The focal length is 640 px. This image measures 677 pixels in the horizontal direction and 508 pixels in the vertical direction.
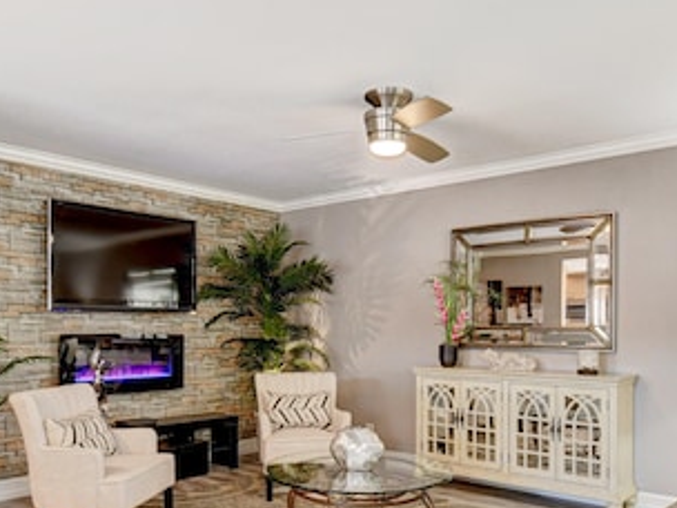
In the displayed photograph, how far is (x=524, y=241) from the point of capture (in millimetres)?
4862

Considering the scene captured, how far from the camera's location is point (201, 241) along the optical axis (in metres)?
5.86

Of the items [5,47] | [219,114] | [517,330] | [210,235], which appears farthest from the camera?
[210,235]

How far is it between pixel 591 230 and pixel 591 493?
5.92ft

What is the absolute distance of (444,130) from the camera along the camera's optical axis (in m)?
4.20

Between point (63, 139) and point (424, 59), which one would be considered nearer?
point (424, 59)

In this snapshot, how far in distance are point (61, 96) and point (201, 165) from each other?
1.56 meters

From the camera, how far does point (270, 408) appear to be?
4.77 m

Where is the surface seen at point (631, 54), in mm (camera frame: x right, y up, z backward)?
(1349, 901, -3042)

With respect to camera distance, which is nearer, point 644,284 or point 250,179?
point 644,284

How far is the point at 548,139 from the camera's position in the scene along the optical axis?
4.35 meters

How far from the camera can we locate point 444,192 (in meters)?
5.37

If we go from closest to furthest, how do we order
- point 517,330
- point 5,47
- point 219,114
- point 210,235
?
1. point 5,47
2. point 219,114
3. point 517,330
4. point 210,235

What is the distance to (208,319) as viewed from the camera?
19.3 ft

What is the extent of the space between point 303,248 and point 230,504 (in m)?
2.84

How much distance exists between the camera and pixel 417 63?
316 cm

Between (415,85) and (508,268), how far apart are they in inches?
80.4

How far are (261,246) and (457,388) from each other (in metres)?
2.34

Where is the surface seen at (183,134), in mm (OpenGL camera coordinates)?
(-1008, 756, -4292)

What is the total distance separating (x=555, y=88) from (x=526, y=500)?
9.02ft

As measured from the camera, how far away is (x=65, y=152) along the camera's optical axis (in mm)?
4745

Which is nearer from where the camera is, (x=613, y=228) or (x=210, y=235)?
(x=613, y=228)

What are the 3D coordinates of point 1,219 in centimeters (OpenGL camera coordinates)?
(-238, 22, -459)
